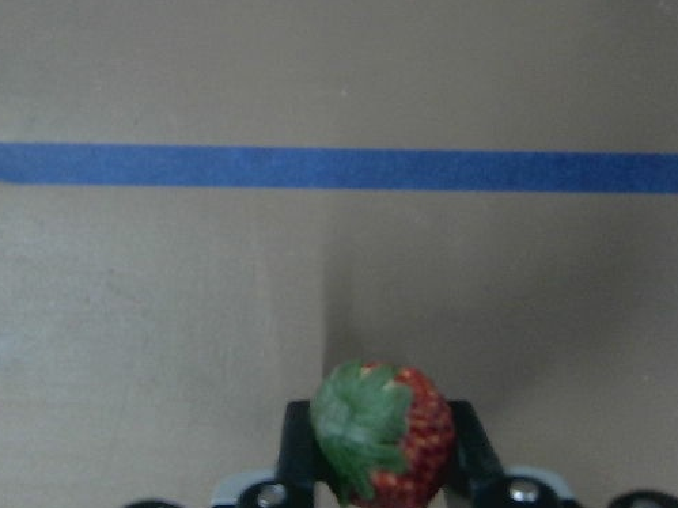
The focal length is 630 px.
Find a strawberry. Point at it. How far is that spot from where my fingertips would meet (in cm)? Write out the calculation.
Where the fingertips would meet: pixel (378, 441), depth ~ 16.0 cm
Strawberry: pixel (385, 432), depth ~ 13.1 cm
Forward = object depth - fingertip depth = 13.1 - 16.0 = -2.9 cm
Right of the fingertips ~ -0.1 cm
Down from the fingertips ~ -1.2 cm
Distance = sqrt(forward**2 + right**2 + down**2) = sqrt((-2.9)**2 + (-0.1)**2 + (-1.2)**2) = 3.1 cm
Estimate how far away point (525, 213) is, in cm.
15.7
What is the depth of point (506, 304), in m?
0.161
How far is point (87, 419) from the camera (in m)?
0.164
